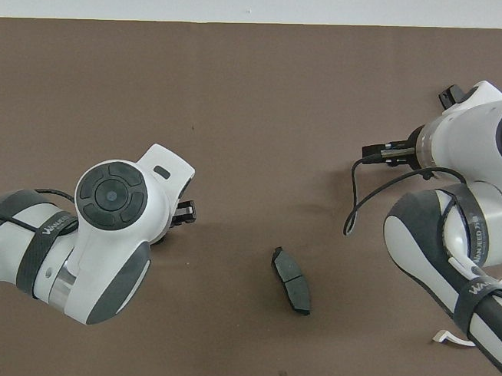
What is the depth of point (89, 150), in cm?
89.6
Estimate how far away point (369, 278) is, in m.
0.872
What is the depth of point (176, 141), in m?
0.897
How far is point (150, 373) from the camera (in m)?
0.851
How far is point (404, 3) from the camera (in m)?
0.942
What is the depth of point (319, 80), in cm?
92.3
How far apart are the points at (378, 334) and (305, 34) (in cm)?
53.2
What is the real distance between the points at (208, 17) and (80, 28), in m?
0.228
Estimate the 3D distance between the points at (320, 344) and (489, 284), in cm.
39.0
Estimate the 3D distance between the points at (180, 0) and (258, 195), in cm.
37.9
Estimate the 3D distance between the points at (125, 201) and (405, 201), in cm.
31.1
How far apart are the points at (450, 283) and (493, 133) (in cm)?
15.6
